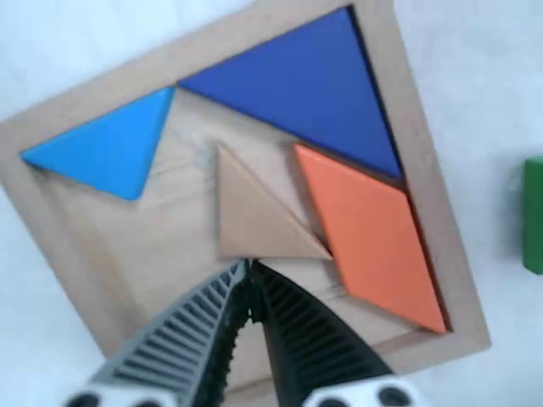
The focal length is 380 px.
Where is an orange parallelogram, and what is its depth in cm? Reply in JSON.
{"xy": [369, 230], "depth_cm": 10.9}
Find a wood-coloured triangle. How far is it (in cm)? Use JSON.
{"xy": [254, 215], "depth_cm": 11.3}
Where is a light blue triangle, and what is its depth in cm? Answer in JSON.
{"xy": [106, 148], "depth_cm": 10.6}
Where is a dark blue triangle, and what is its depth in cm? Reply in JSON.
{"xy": [305, 85], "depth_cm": 10.1}
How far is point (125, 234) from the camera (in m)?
0.119
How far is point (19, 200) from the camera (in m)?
0.111
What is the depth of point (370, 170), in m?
0.108
